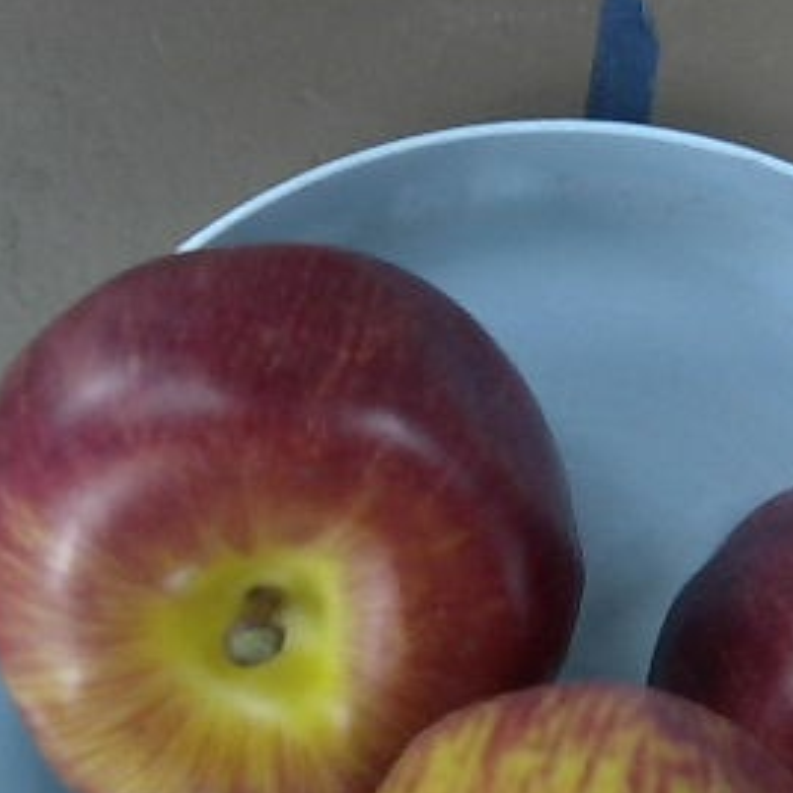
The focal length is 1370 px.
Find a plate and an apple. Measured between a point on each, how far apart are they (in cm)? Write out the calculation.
Plate: at (726, 329), depth ≈ 21.1 cm
Apple: at (273, 507), depth ≈ 15.1 cm
Offset across the image ≈ 6.4 cm
Depth offset = 21.1 − 15.1 = 6.0 cm
Straight-line distance = √(offset across the image² + depth offset²) = √(6.4² + 6.0²) = 8.8 cm
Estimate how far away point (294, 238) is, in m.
0.20
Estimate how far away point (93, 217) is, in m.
0.22
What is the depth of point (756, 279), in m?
0.21
